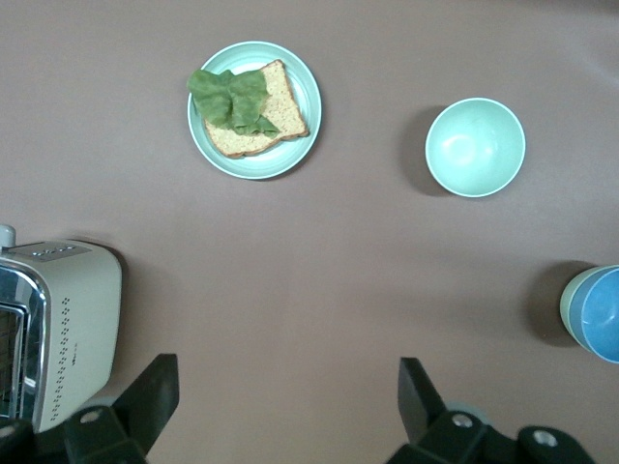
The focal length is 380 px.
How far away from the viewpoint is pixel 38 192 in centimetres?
60.7

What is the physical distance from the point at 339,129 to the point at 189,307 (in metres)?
0.374

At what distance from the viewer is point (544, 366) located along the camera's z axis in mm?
587

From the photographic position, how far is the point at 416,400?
0.405 ft

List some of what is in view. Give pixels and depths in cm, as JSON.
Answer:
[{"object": "green bowl", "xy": [564, 312], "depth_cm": 54.0}]

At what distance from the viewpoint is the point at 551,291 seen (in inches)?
22.71

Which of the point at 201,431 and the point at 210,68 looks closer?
the point at 210,68

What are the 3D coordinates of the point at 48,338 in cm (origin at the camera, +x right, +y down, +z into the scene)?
(-32.3, 12.6, 45.5)

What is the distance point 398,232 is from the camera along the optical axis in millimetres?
582

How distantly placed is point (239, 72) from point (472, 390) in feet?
2.027

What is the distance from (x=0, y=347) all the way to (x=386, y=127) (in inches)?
23.42

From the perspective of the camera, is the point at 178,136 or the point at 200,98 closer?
the point at 200,98

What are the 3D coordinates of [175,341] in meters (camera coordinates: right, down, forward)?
(-0.227, 0.175, 0.618)

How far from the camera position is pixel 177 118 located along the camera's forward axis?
584mm

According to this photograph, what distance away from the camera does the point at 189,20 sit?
568mm

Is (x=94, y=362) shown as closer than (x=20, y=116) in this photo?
Yes

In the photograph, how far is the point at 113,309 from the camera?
0.584m

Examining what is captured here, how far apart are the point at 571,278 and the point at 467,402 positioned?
9.96 inches
